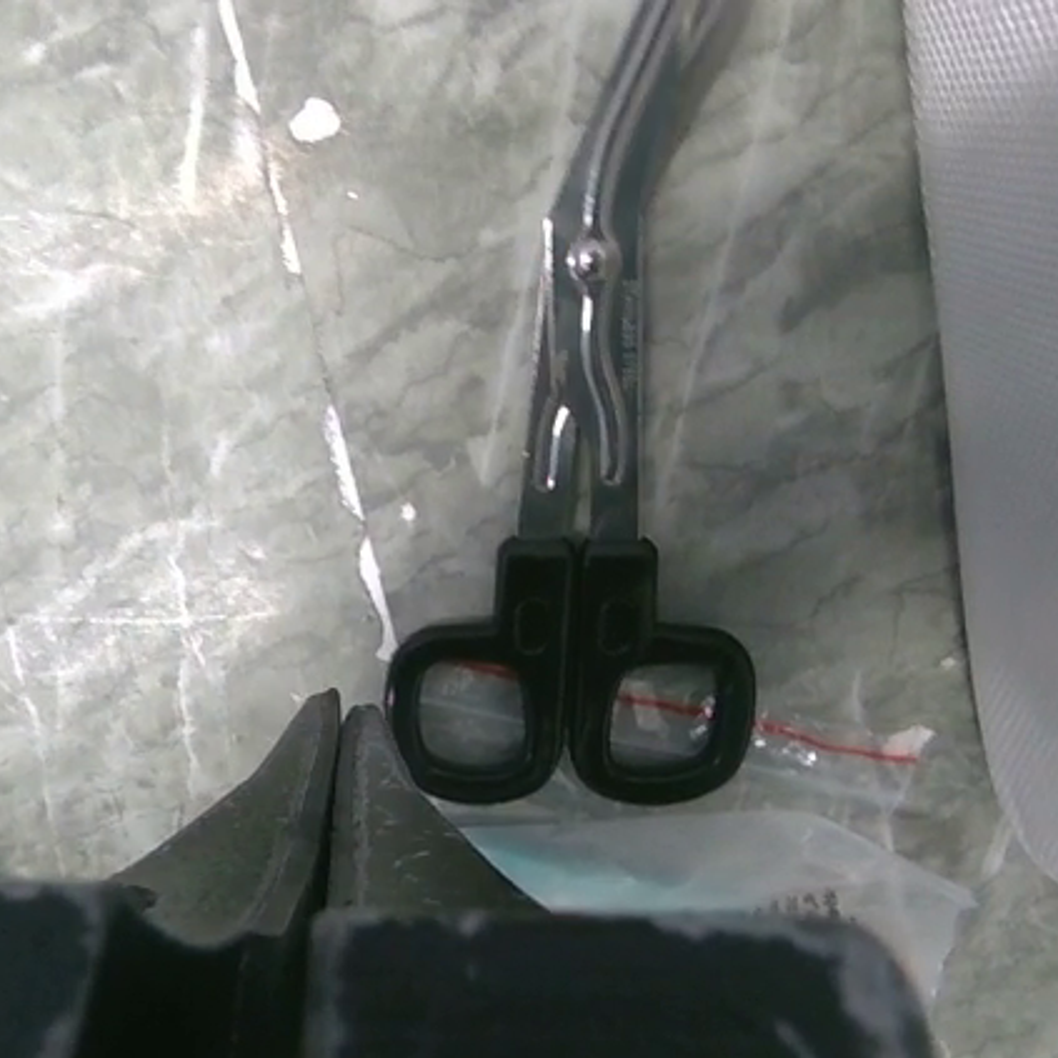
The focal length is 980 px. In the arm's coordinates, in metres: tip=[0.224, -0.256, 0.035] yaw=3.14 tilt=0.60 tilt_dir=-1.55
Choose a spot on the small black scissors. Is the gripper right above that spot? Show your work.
Small black scissors: at (571, 626)
Going straight down, the gripper lands at: (356, 668)
Offset right in the picture ≈ 0.036 m
Offset up in the picture ≈ 0.010 m
Picture right, in the arm's axes = (cos(yaw), sin(yaw)) = (cos(3.14), sin(3.14)) = (-1.000, 0.002)
Picture up, in the arm's axes = (-sin(yaw), cos(yaw)) = (-0.002, -1.000)
Move = offset right × picture right + offset up × picture up = 0.036 × (-1.000, 0.002) + 0.010 × (-0.002, -1.000) = (-0.036, -0.010) m
Goal = tip + move = (0.224, -0.256) + (-0.036, -0.010) = (0.188, -0.266) m
Length of the move = √((-0.036)² + (-0.010)²) = 0.037 m
Lined up (within 0.02 m)? 0.037 ≥ 0.02, so no
